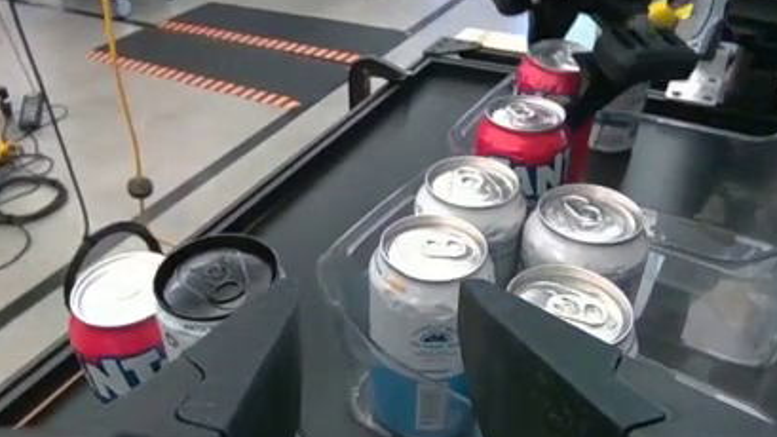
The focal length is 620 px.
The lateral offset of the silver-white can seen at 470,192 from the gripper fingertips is 0.068 metres right.
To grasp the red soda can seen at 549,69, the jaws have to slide right.
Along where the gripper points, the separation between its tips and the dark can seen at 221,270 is 0.145 metres.
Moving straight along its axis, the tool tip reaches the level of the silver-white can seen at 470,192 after 0.239 metres.
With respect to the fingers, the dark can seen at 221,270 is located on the left.
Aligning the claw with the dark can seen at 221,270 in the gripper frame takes 0.060 metres left and 0.065 metres down.
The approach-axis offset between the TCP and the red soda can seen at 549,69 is 0.363 metres.
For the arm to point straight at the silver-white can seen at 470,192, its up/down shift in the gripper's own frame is 0.062 metres down.
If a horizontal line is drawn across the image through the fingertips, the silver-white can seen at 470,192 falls above it.
